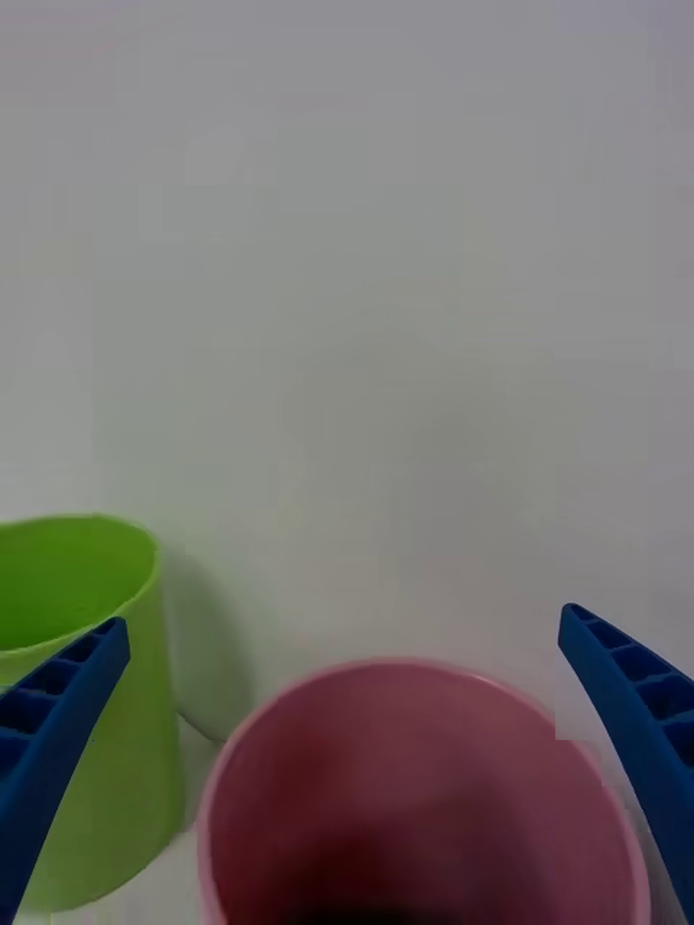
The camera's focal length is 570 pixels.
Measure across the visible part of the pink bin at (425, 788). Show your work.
Actual size ≈ 16.5 cm
Edges: (206, 792), (610, 792)
Size in the image = 610 − 206 = 404 px
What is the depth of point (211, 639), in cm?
46.9
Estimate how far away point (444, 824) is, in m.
0.308
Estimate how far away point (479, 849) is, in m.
0.299
